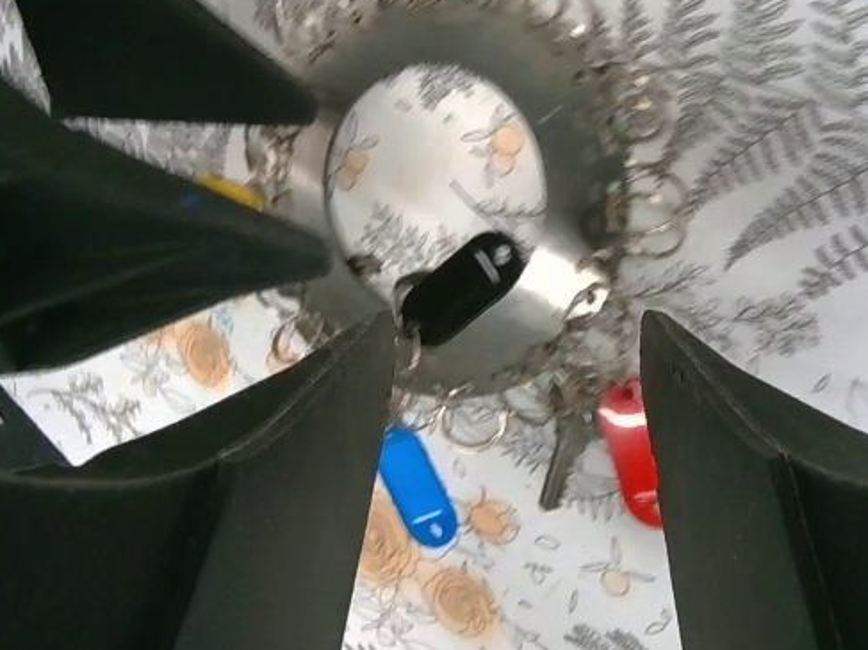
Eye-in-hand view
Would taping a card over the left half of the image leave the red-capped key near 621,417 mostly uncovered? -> yes
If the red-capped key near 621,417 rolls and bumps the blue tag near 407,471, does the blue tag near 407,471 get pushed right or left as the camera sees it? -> left
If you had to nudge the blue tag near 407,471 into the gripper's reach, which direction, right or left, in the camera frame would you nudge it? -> right
